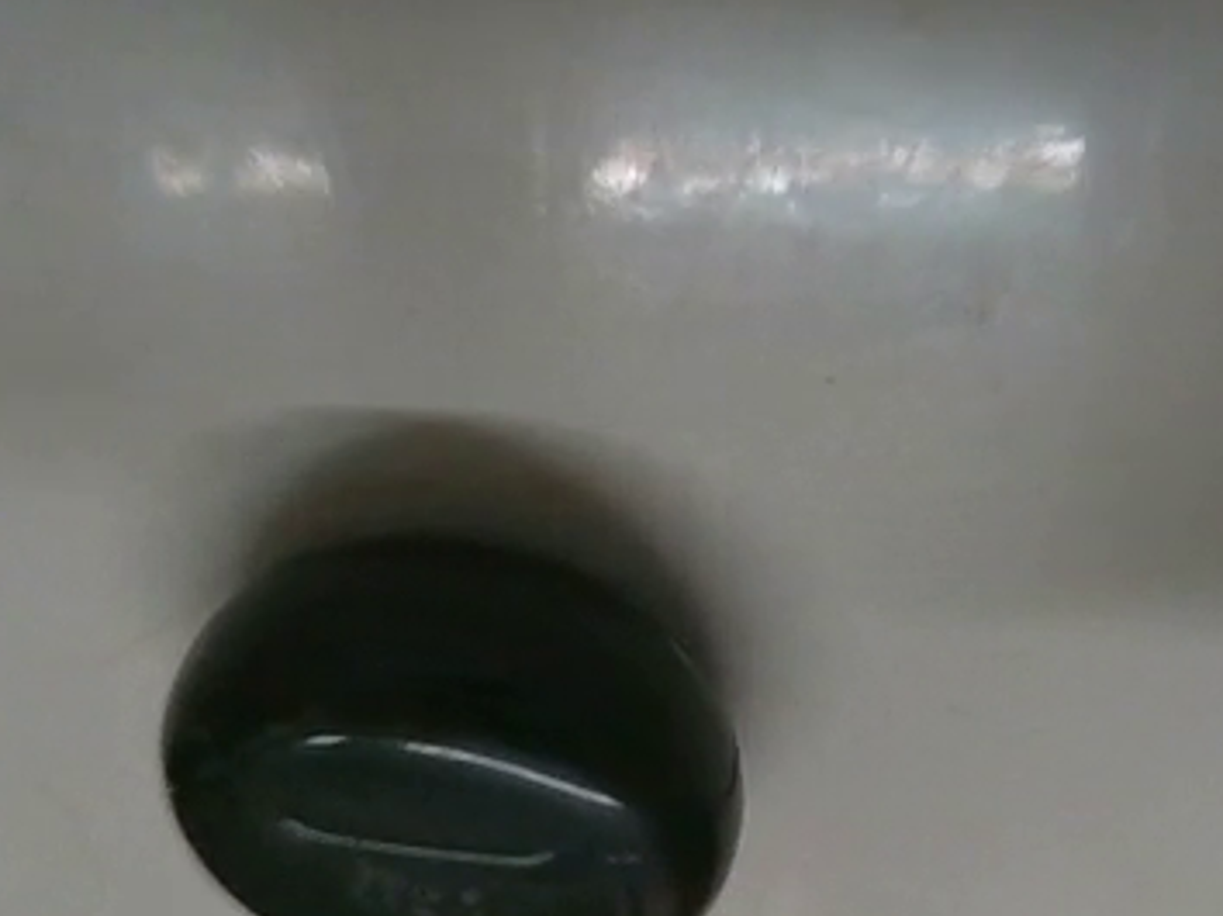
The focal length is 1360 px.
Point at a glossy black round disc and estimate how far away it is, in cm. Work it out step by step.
Position in the image: (450, 762)
Endpoints: (174, 694), (733, 834)
Size in pixels = √((733 - 174)² + (834 - 694)²) = 576 px
True size ≈ 4.7 cm
Depth = focal length × true size / size in pixels = 1360 × 4.7 / 576 = 11.1 cm
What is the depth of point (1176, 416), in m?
0.093
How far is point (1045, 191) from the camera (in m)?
0.083
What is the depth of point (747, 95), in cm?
8.1
